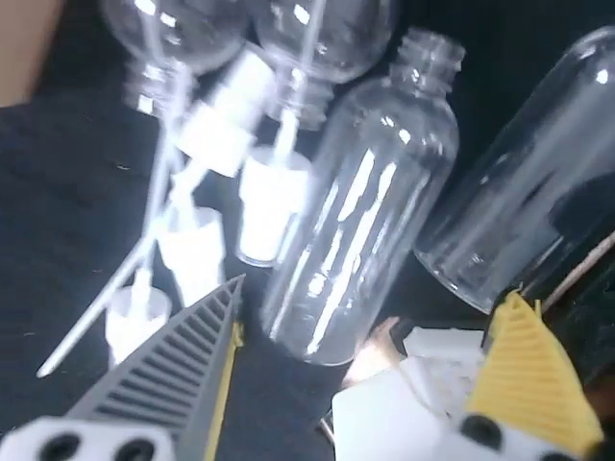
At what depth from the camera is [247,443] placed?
225 mm

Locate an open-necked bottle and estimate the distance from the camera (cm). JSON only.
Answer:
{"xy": [360, 241], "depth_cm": 14.7}

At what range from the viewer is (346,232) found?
0.480 ft

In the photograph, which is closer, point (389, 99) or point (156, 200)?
point (389, 99)

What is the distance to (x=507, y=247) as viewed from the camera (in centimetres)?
16.2

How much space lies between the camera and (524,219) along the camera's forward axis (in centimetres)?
15.8

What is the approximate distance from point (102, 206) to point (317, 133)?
97 mm

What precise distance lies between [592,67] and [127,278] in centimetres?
19.4

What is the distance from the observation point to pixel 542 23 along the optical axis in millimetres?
152

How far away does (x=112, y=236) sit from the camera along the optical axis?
19.2cm

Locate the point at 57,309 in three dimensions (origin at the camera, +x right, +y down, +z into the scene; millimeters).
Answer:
(-112, 40, 205)

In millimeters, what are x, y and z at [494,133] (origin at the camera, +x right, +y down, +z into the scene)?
(74, -34, 165)

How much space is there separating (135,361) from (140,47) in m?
0.09

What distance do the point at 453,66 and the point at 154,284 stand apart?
0.487 feet

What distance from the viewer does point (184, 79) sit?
0.454 ft

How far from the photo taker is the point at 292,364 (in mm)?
207
